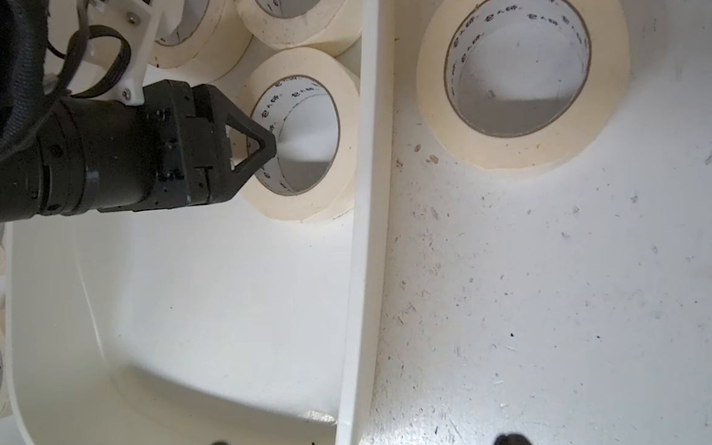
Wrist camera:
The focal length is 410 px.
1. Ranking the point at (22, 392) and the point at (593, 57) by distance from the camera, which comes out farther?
The point at (22, 392).
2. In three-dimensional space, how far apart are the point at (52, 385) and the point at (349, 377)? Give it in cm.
32.9 cm.
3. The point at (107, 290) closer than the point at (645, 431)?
No.
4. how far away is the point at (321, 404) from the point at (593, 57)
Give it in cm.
28.1 cm.
